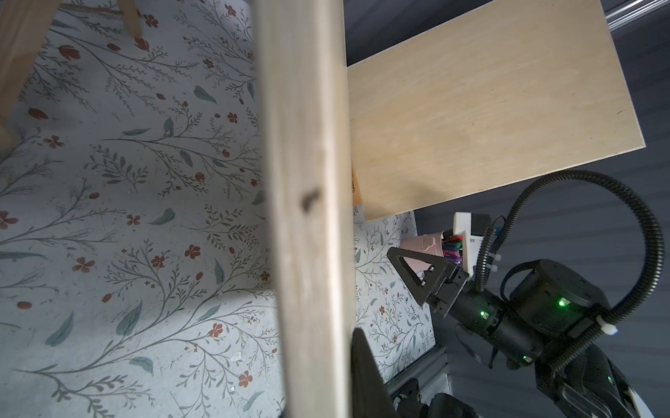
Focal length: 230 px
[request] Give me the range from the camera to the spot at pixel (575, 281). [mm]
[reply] The spot at pixel (575, 281) is at a depth of 257 millimetres.
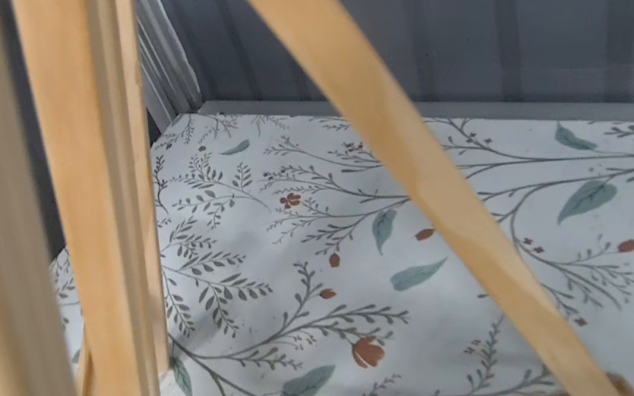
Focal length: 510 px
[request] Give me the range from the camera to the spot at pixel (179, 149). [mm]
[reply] The spot at pixel (179, 149) is at a depth of 472 millimetres.
